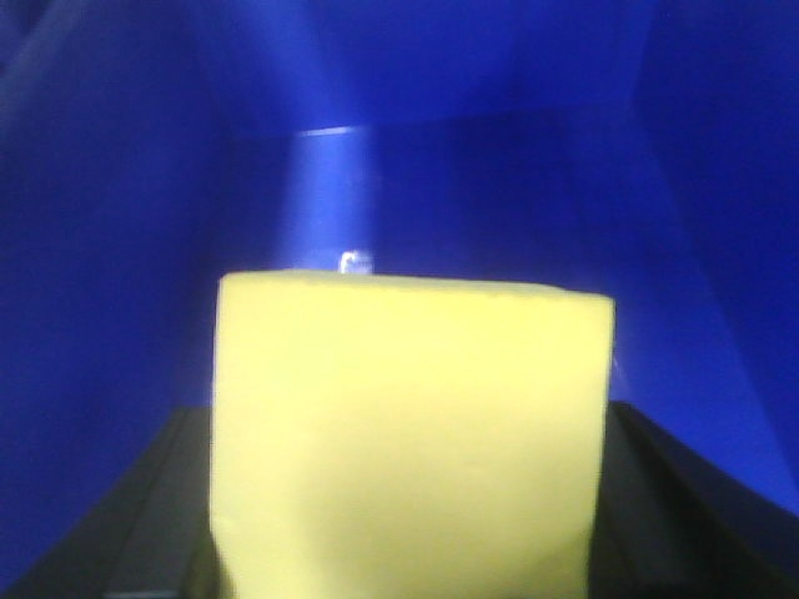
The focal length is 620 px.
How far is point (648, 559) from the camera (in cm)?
7.6
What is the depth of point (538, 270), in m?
0.382
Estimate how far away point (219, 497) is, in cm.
8.6
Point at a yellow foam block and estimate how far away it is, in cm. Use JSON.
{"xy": [408, 423], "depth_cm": 8.5}
